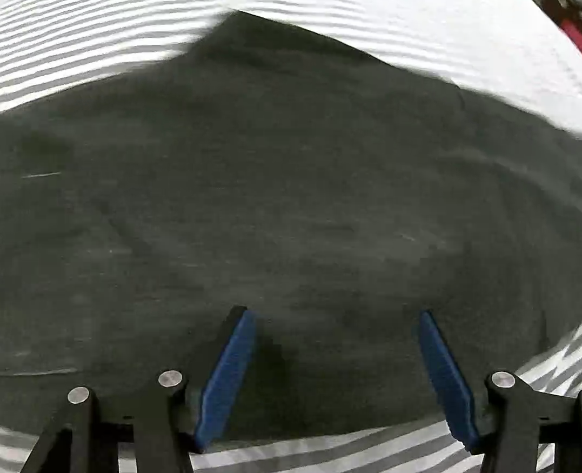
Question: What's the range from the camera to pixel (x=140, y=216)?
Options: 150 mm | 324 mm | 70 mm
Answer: 150 mm

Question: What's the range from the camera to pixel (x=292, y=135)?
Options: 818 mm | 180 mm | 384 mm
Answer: 180 mm

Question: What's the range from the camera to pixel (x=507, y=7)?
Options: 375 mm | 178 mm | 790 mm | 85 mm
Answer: 375 mm

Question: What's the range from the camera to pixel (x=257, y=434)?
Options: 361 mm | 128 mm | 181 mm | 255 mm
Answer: 128 mm

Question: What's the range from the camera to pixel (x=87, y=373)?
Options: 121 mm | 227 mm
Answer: 121 mm

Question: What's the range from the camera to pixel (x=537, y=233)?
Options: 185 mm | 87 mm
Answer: 185 mm

